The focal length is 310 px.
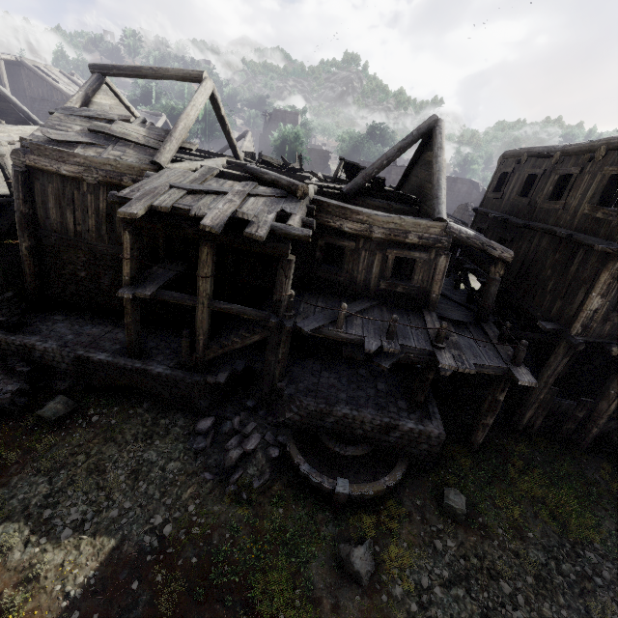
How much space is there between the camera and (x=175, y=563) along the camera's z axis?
727 cm

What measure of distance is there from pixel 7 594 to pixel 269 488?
579cm

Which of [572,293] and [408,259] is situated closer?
[572,293]

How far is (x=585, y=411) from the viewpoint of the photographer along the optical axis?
426 inches

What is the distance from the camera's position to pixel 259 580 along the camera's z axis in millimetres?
7168

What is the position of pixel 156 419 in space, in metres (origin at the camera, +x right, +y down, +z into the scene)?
(-4.91, 3.57, 9.98)

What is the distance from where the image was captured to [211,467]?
29.5 feet

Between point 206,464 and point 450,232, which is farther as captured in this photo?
point 450,232

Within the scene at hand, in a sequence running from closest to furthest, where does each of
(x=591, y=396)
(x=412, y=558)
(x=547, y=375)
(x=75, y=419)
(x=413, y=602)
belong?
(x=413, y=602)
(x=412, y=558)
(x=75, y=419)
(x=547, y=375)
(x=591, y=396)

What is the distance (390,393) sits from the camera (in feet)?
34.9

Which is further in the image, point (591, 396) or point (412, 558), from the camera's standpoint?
point (591, 396)

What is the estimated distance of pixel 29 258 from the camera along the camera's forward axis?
449 inches

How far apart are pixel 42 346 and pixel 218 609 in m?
9.25

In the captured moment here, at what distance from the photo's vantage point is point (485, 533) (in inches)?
339

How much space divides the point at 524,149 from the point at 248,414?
16385 mm

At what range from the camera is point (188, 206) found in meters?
7.94

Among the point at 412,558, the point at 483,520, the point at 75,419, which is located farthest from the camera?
the point at 75,419

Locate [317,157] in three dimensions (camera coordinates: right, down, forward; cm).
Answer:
(137, -2529, 5172)

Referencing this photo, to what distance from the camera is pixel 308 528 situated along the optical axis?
814cm

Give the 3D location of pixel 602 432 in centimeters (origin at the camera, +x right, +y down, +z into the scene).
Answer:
(1037, 435, 1093)

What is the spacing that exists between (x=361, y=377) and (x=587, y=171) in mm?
10299

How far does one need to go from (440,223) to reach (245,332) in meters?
6.99

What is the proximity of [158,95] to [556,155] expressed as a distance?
52.2 meters
